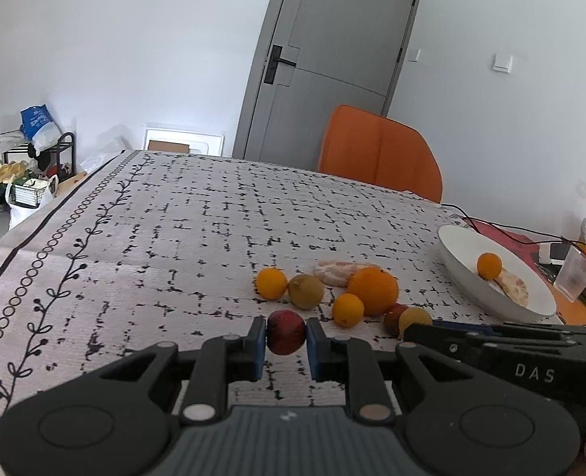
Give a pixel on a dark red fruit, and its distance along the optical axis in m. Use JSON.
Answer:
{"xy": [286, 331], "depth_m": 0.136}

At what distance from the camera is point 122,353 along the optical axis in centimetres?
14.1

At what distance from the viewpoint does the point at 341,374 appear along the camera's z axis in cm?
9.4

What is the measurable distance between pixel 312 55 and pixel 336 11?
33.3 centimetres

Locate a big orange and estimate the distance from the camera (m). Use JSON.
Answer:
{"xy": [373, 290], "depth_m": 0.225}

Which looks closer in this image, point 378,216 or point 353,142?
point 378,216

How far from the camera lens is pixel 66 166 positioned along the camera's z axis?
4.514 ft

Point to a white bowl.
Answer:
(456, 258)

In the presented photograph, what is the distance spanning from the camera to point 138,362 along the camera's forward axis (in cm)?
7.7

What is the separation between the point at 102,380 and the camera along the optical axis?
0.197 feet

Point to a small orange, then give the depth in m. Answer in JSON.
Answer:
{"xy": [271, 282], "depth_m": 0.220}

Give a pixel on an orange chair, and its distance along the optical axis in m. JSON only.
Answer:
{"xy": [377, 153], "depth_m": 0.886}

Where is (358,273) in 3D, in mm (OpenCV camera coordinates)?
(54, 28, 239)

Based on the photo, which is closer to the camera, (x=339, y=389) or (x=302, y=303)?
(x=339, y=389)

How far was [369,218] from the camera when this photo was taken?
1.372ft

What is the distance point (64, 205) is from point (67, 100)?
1.654 m

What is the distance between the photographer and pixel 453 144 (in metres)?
1.202

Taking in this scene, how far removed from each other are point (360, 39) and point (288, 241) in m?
1.714

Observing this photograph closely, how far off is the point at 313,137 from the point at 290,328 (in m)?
1.729

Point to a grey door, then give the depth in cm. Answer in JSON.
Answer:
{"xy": [327, 69], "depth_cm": 153.3}

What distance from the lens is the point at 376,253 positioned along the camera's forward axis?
0.337 metres

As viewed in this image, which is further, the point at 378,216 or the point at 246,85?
the point at 246,85

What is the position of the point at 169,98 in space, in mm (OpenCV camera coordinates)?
(-679, -787, 1437)
